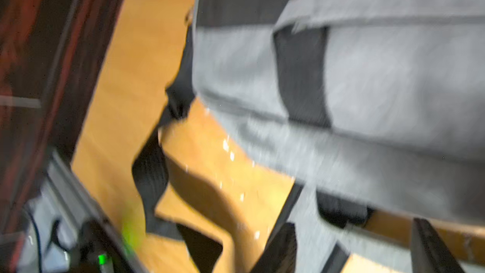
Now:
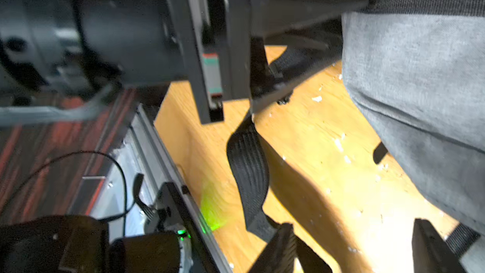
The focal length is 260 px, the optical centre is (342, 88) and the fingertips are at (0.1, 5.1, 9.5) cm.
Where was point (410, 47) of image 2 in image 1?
[236, 53]
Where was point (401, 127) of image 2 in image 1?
[233, 113]
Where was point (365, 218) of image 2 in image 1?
[246, 198]
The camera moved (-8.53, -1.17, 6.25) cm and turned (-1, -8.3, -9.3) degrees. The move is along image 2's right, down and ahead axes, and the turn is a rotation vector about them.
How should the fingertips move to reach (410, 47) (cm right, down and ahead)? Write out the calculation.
In image 1: (236, 53)
Lens distortion: small
With the camera's turn undone = (236, 53) rotated by (1, 8.3, 9.3) degrees = (284, 37)
Parallax in x = 284 − 410 = -126 px
Pixels from centre = 284 − 342 = -58 px
Depth = (focal length × move right − pixels from centre × move ahead) / parallax = (260 × (-8.53) − (-58) × 6.25) / (-126) = (-2217.8 − (-362.5)) / (-126) = -1855.3 / (-126) = 14.7 cm
Right of the camera ≈ 3.8 cm
Down from the camera ≈ -2.2 cm
Offset = (right, down, depth) − fingertips = (3.8, -2.2, 14.7) − (0.1, 5.1, 9.5) = (3.7, -7.3, 5.2) cm
Would closing now pinch that exact spot? no
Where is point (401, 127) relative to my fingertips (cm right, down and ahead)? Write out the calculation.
In image 1: (233, 113)
Lens distortion: small
With the camera's turn undone = (233, 113) rotated by (1, 8.3, 9.3) degrees = (273, 93)
Parallax in x = 273 − 401 = -128 px
Pixels from centre = 273 − 342 = -69 px
Depth = (focal length × move right − pixels from centre × move ahead) / parallax = (260 × (-8.53) − (-69) × 6.25) / (-128) = (-2217.8 − (-431.25)) / (-128) = -1786.55 / (-128) = 14.0 cm
Right of the camera = (x − centre x) × depth / focal length = (401 − 342) × 14.0 / 260 = 3.2 cm
Down from the camera = (y − centre y) × depth / focal length = (127 − 88) × 14.0 / 260 = 2.1 cm
Offset = (right, down, depth) − fingertips = (3.2, 2.1, 14.0) − (0.1, 5.1, 9.5) = (3.1, -3.0, 4.5) cm
Would closing now pinch that exact spot? no
